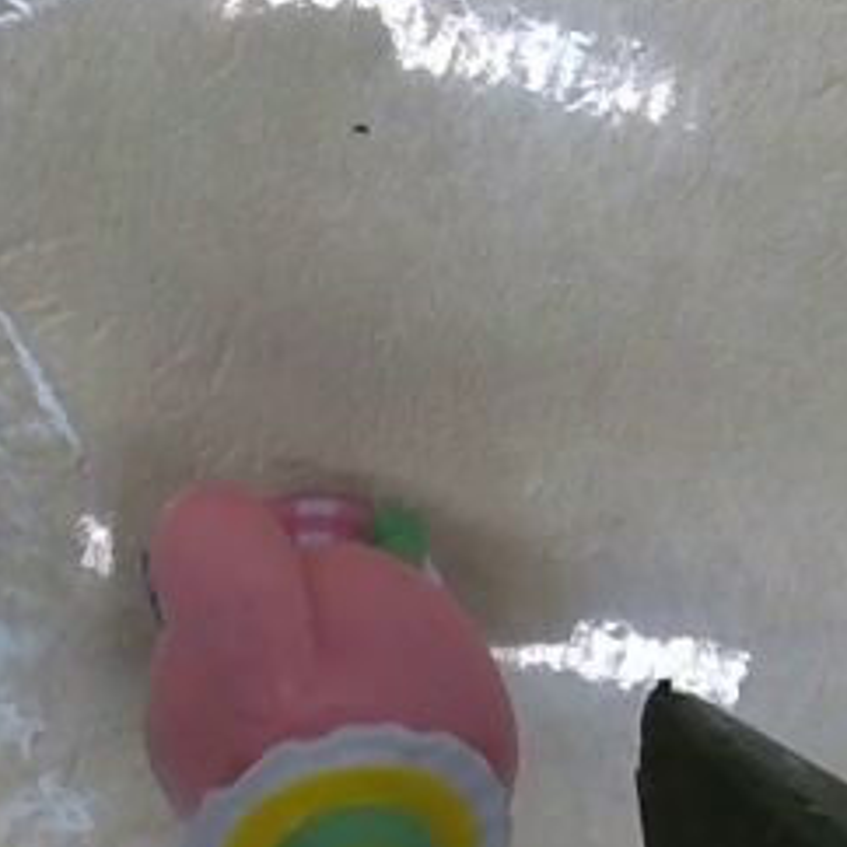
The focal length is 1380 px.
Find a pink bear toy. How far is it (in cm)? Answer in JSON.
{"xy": [327, 701], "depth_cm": 13.2}
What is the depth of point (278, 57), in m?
0.165
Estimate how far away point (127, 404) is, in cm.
17.8
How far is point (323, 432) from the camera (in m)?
0.179
